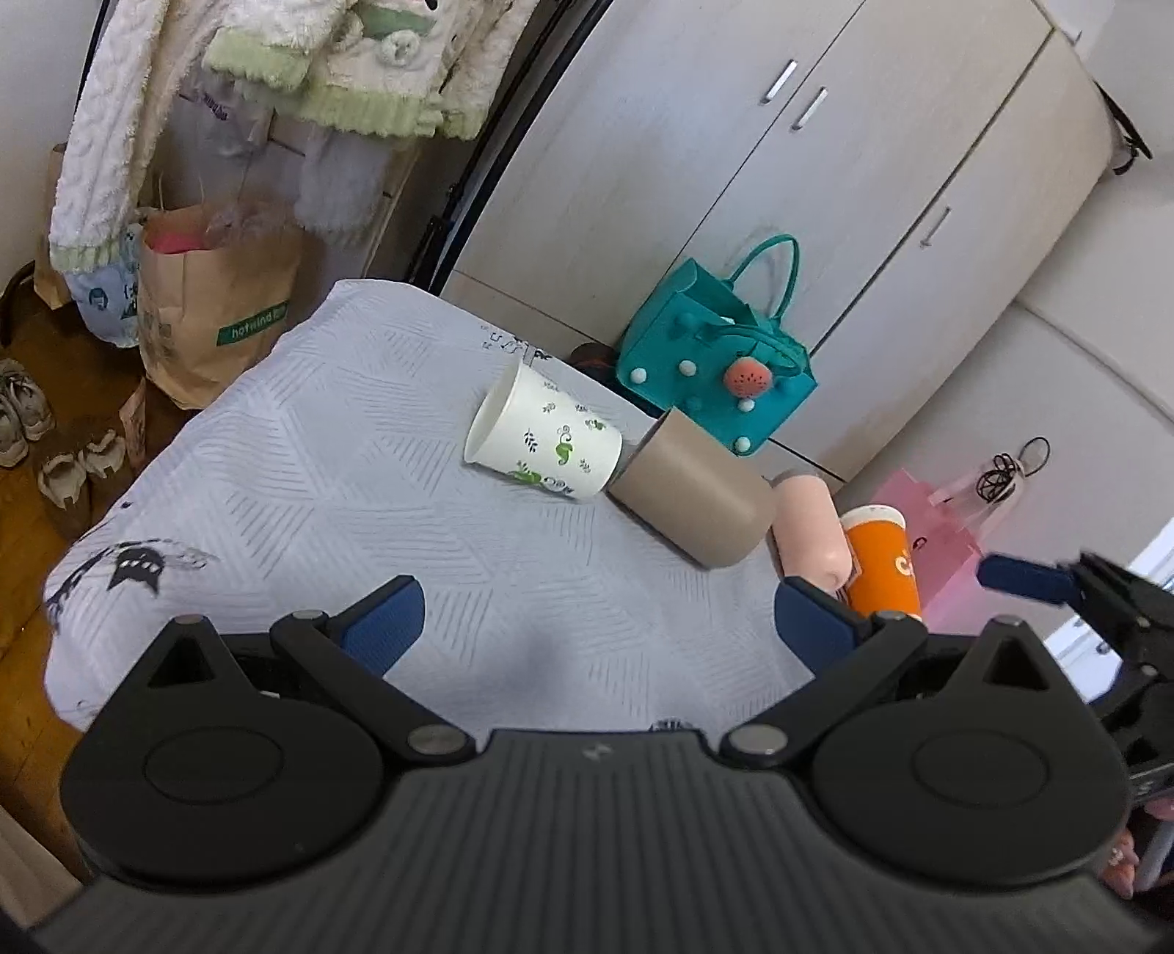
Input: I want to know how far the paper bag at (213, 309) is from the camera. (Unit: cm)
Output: 73.9 centimetres
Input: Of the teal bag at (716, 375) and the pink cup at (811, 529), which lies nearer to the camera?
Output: the pink cup
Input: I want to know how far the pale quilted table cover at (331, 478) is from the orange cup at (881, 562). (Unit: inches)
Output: 18.2 inches
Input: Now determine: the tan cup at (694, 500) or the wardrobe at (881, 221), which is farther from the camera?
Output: the wardrobe
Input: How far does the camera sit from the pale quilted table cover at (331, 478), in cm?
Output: 26.3 centimetres
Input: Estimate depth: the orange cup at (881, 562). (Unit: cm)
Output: 46.1 centimetres
